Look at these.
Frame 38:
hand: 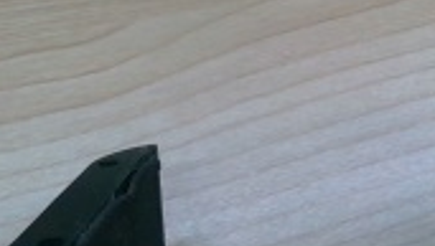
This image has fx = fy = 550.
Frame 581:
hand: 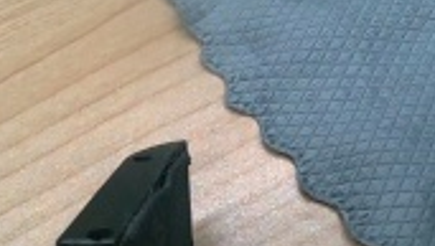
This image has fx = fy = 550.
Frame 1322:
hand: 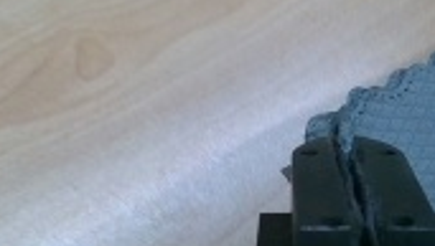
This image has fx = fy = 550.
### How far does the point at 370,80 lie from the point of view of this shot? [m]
0.177

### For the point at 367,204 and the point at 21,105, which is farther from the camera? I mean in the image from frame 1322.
point at 21,105

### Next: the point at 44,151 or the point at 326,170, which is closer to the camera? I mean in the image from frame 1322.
point at 326,170

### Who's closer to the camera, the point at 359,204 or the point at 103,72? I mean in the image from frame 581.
point at 359,204

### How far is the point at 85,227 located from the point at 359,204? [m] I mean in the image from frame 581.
0.060

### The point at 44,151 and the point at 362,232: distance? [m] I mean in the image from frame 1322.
0.106

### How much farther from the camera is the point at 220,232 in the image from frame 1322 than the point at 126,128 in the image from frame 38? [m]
0.023

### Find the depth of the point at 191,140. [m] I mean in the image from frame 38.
0.126

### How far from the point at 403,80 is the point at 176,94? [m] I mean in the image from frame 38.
0.055

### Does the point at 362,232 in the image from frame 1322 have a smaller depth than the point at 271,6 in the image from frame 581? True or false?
true

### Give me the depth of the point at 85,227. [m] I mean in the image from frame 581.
0.069

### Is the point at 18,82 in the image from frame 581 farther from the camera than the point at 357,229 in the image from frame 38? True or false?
true

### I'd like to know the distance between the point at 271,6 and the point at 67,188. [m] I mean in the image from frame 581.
0.066

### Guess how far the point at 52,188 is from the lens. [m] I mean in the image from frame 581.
0.119

